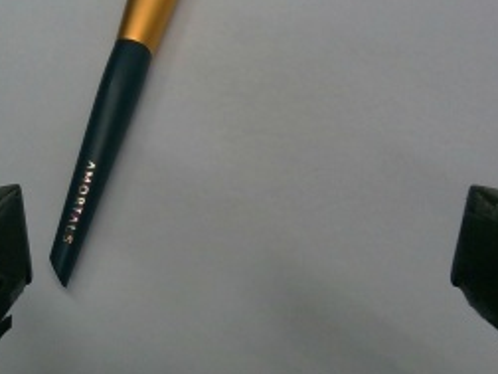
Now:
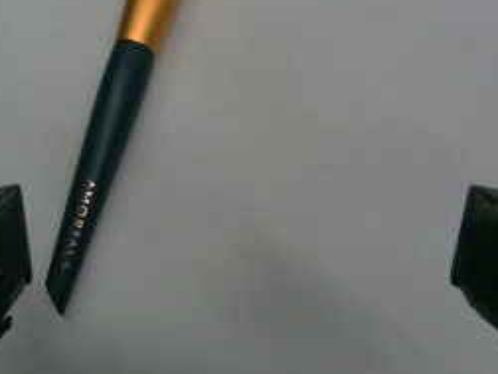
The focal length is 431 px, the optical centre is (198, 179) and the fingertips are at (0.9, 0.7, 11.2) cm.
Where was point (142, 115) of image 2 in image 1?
[140, 107]
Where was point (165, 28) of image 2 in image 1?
[161, 30]
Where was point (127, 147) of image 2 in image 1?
[127, 137]
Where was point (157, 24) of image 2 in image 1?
[154, 26]
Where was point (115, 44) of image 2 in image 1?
[115, 43]
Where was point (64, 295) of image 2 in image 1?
[67, 269]
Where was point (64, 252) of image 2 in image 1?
[66, 227]
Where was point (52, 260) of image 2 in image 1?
[56, 236]
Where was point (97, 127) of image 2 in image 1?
[97, 118]
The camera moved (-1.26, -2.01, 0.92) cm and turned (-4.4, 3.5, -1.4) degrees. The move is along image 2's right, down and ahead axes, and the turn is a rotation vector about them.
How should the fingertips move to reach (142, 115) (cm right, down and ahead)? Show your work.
In image 1: (140, 107)
Lens distortion: small
Corrected for the turn = (140, 107) rotated by (4.4, -3.5, 1.4) degrees = (114, 70)
Shift in y = 70 - 115 = -45 px
Pixels from centre = 70 - 179 = -109 px
Depth = (focal length · move down - pixels from centre · move ahead) / shift = (431 · (-2.01) - (-109) · 0.92) / (-45) = (-866.31 - (-100.28)) / (-45) = -766.03 / (-45) = 17.0 cm
Right of the camera = (x - centre x) · depth / focal length = (142 - 198) · 17.0 / 431 = -2.2 cm
Down from the camera = (y - centre y) · depth / focal length = (115 - 179) · 17.0 / 431 = -2.5 cm
Offset = (right, down, depth) - fingertips = (-2.2, -2.5, 17.0) - (0.9, 0.7, 11.2) = (-3.1, -3.2, 5.8) cm
Between the fingers? no
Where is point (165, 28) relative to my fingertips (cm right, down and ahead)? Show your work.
In image 1: (161, 30)
Lens distortion: small
Corrected for the turn = (161, 30) rotated by (4.4, -3.5, 1.4) degrees = (137, -11)
Shift in y = -11 - 28 = -39 px
Pixels from centre = -11 - 179 = -190 px
Depth = (focal length · move down - pixels from centre · move ahead) / shift = (431 · (-2.01) - (-190) · 0.92) / (-39) = (-866.31 - (-174.8)) / (-39) = -691.51 / (-39) = 17.7 cm
Right of the camera = (x - centre x) · depth / focal length = (165 - 198) · 17.7 / 431 = -1.4 cm
Down from the camera = (y - centre y) · depth / focal length = (28 - 179) · 17.7 / 431 = -6.2 cm
Offset = (right, down, depth) - fingertips = (-1.4, -6.2, 17.7) - (0.9, 0.7, 11.2) = (-2.3, -6.9, 6.5) cm
Between the fingers? no
